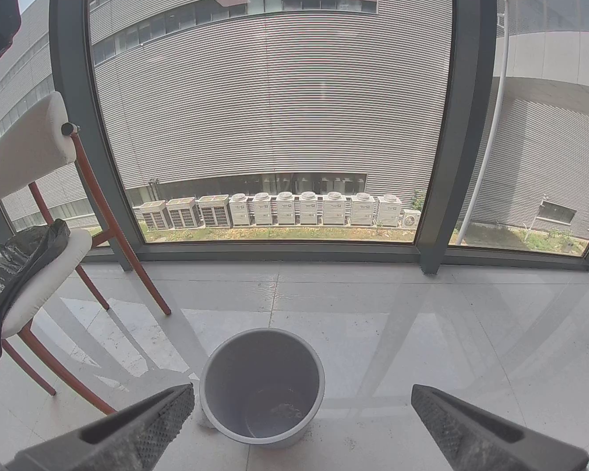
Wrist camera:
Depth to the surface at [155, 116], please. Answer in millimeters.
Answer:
Approx. 914 millimeters.
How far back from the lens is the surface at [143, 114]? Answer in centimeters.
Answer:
Approx. 90.1 centimeters.
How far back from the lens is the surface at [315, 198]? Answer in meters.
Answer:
Approx. 1.044 meters.
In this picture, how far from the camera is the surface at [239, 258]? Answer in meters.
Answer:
Approx. 1.077 meters.
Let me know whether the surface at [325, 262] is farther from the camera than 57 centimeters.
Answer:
Yes.
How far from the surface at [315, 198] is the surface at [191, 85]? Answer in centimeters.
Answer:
Approx. 72.6 centimeters.
